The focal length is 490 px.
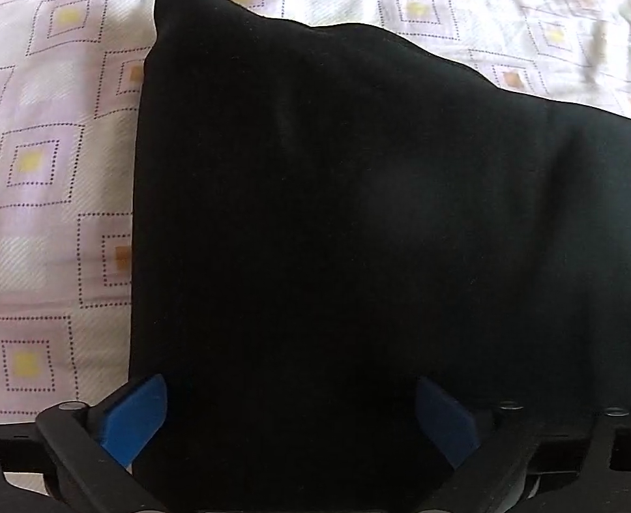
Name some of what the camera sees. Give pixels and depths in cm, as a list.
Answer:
- black pants (360, 223): 15.4 cm

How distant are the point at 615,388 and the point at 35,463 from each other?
19.6 centimetres

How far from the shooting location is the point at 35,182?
0.566ft

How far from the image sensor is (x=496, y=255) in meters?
0.162

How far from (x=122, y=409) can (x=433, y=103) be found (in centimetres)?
13.9

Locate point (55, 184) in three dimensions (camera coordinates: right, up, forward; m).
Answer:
(-0.104, 0.029, 0.173)

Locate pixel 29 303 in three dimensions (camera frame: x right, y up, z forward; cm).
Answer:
(-10.8, -1.7, 16.1)

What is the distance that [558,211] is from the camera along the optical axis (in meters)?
0.165

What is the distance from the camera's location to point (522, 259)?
6.44 inches

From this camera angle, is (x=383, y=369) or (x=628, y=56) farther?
(x=628, y=56)

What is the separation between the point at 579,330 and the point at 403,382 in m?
0.076

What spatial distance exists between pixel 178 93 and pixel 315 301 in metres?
0.090

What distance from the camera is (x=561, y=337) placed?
0.162 metres

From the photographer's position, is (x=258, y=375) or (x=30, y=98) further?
(x=30, y=98)

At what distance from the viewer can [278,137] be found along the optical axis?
0.159m

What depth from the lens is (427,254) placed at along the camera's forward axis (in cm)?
15.8

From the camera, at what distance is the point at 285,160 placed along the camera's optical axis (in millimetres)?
155

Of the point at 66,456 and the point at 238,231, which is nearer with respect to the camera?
the point at 66,456
